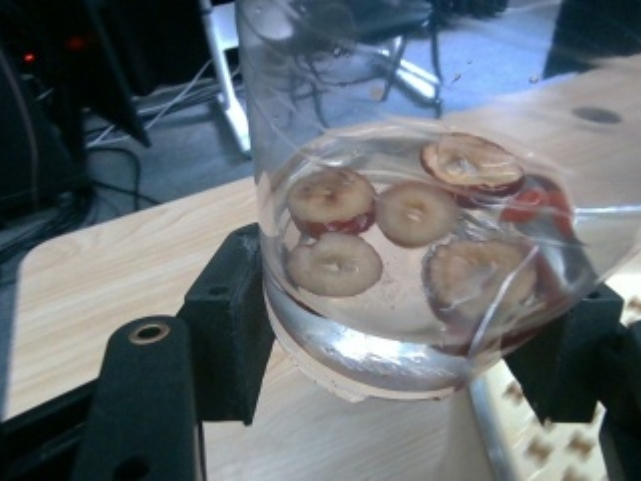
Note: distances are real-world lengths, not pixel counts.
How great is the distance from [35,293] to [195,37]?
1799 millimetres

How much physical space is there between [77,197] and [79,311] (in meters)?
1.292

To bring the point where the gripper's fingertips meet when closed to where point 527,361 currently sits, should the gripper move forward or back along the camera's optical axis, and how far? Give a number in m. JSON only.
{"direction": "back", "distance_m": 0.026}

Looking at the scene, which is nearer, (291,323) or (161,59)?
(291,323)

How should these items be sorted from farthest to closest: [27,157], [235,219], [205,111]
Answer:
[205,111]
[27,157]
[235,219]

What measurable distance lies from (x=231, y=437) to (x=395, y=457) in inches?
3.58

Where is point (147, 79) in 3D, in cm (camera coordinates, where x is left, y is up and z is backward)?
(75.6, 70.7, -194.0)

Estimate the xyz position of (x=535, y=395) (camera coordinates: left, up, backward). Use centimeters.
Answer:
(-4.2, -3.0, -8.2)

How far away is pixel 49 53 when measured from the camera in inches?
60.89

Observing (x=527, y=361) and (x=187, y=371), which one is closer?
(x=187, y=371)

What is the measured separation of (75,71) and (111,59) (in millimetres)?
395

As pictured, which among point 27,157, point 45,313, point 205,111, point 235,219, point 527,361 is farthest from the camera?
point 205,111

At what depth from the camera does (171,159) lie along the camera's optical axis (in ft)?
5.300

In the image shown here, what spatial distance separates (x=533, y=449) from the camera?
4.99 inches

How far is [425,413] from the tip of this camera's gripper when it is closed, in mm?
161

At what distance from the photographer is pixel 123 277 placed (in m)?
0.343

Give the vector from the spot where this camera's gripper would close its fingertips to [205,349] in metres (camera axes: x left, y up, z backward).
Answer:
(0.036, -0.012, 0.035)

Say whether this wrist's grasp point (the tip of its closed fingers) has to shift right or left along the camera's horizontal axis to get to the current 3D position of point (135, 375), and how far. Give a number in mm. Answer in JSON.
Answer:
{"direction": "left", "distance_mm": 42}

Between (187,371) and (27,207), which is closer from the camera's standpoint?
(187,371)

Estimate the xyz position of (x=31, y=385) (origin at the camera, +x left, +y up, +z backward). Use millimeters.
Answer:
(183, -92, -283)

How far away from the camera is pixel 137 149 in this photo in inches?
66.59

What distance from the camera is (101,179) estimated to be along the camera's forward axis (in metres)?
1.566

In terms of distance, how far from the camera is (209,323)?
77mm

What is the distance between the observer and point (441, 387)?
0.088 m

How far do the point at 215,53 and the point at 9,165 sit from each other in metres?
0.787

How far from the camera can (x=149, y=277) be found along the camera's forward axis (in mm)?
341

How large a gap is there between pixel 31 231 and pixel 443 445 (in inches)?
56.78
